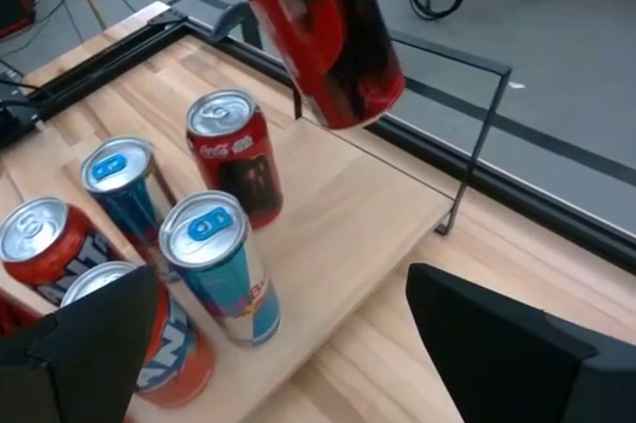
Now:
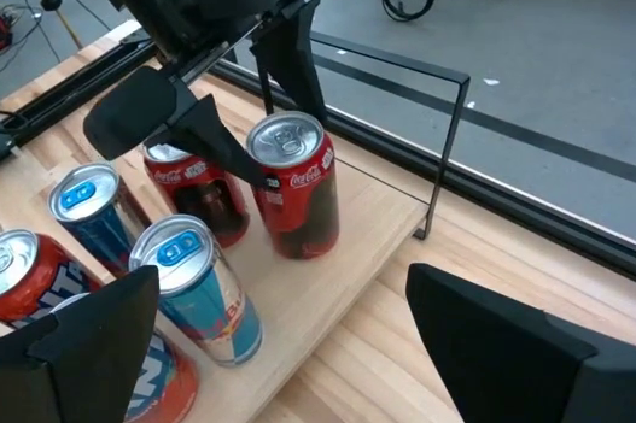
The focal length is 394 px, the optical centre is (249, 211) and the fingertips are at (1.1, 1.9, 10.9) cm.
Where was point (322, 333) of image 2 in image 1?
[338, 321]
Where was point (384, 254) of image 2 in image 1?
[405, 247]
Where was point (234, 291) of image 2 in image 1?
[260, 270]
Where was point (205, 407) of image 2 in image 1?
[220, 385]
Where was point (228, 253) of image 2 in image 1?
[258, 233]
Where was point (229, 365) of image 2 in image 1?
[247, 345]
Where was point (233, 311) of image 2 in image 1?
[257, 291]
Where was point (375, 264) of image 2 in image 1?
[396, 256]
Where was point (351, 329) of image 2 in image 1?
[367, 319]
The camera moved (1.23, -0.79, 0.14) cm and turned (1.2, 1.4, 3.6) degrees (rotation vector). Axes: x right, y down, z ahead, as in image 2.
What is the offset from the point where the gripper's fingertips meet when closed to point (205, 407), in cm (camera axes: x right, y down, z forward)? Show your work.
Match in image 1: (220, 385)
Lens distortion: small
With the camera's turn undone = (220, 385) rotated by (-1.2, -1.4, -3.6) degrees = (221, 397)
Disparity in x = 221 - 205 = 16 px
Pixels from centre = 221 - 249 = -28 px
Depth = (focal length * move right - pixels from centre * move ahead) / disparity = (394 * 1.23 - (-28) * 0.14) / 16 = (484.62 - (-3.92)) / 16 = 488.54 / 16 = 30.5 cm
Right of the camera ~ -3.4 cm
Down from the camera ~ 15.3 cm
From the fingertips = (right, down, depth) - fingertips = (-3.4, 15.3, 30.5) - (1.1, 1.9, 10.9) = (-4.5, 13.4, 19.6) cm
Is that point where the fingertips would close? no
